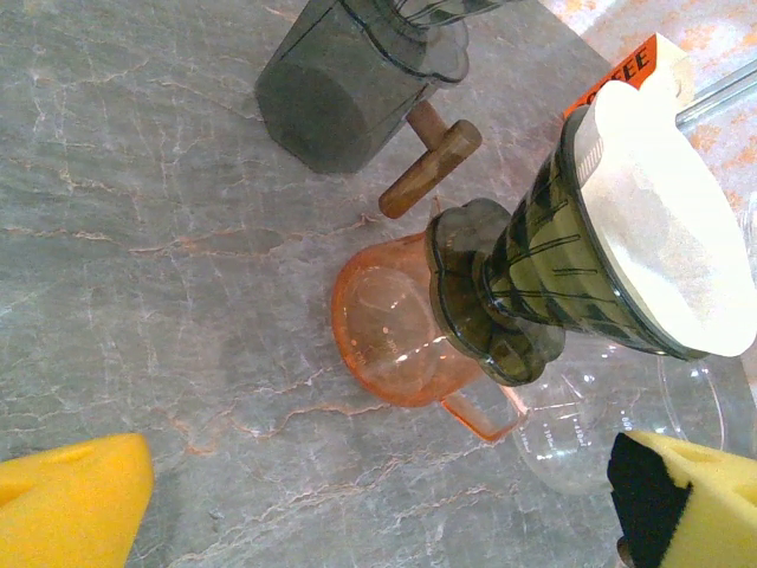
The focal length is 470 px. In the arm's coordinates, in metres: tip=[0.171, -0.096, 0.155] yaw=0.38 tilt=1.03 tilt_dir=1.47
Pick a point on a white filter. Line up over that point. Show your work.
White filter: at (664, 221)
Going straight down, the gripper lands at: (177, 474)
Gap right in the image: about 0.090 m
Gap up in the image: about 0.071 m
Image right, in the arm's axes = (cos(yaw), sin(yaw)) = (cos(0.38), sin(0.38)) = (0.929, 0.371)
Image up, in the arm's axes = (-sin(yaw), cos(yaw)) = (-0.371, 0.929)
Move = gap right * image right + gap up * image up = 0.090 * (0.929, 0.371) + 0.071 * (-0.371, 0.929) = (0.057, 0.099) m
New position = tip + move = (0.171, -0.096) + (0.057, 0.099) = (0.228, 0.003) m
Distance to move = sqrt(0.057^2 + 0.099^2) = 0.114 m
Lined up already (within 0.02 m)? 0.114 >= 0.02, so no
